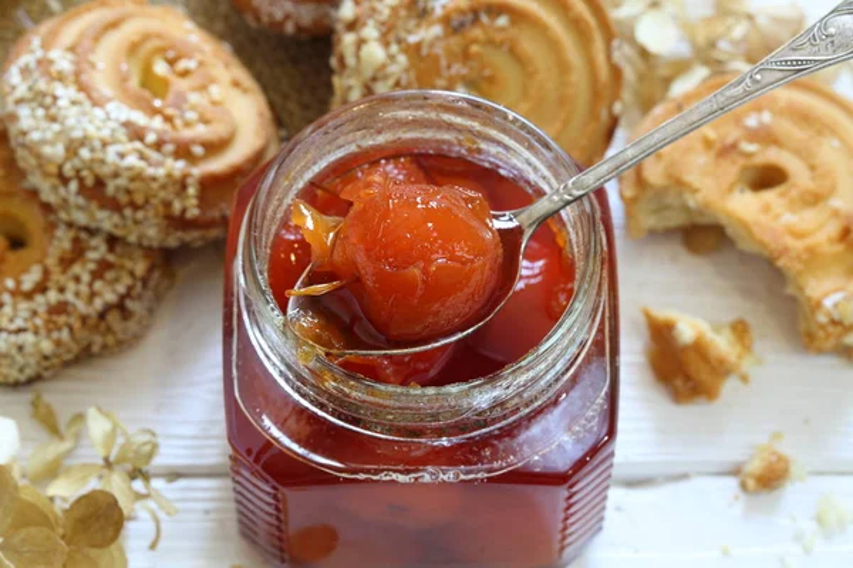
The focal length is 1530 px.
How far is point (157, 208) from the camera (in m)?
0.34
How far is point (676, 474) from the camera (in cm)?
35.3
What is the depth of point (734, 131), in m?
0.36
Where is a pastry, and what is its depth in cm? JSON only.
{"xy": [695, 354], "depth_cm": 35.1}
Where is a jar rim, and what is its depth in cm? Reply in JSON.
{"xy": [425, 396], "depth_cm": 26.5}
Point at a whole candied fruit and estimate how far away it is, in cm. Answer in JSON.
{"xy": [417, 256], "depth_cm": 26.5}
